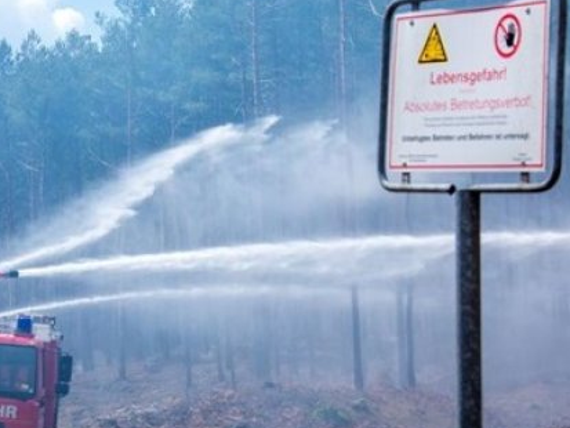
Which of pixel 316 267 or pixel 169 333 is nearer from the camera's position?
pixel 316 267

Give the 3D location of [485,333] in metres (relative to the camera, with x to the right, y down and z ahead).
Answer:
(10.26, 6.15, 53.86)

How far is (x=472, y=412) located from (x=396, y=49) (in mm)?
1690

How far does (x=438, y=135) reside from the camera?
4.67 m

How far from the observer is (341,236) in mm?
40452

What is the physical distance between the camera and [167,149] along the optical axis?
49.5 meters

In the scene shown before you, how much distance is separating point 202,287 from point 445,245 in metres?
17.9

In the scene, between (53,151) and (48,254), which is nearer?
(48,254)

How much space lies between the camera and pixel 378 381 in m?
40.8

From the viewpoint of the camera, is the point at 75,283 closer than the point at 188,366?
No

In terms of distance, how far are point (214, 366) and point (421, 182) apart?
4836 centimetres

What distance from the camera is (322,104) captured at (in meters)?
48.6

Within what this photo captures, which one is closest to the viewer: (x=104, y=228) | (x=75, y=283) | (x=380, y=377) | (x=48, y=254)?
(x=48, y=254)

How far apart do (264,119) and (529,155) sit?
1457 inches

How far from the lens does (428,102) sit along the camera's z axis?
472cm

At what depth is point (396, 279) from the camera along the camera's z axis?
4284 cm

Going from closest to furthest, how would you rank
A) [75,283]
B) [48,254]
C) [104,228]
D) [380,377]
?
[48,254]
[104,228]
[380,377]
[75,283]

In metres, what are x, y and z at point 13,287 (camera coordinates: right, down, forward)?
(-16.12, 4.37, 60.25)

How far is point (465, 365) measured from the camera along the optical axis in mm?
4650

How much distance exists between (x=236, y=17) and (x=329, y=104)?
22.7 ft

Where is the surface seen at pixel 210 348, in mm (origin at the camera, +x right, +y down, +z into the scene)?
(-4145, 7498, 57241)

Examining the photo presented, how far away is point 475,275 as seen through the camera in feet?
15.3

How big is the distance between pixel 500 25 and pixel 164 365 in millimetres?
50609
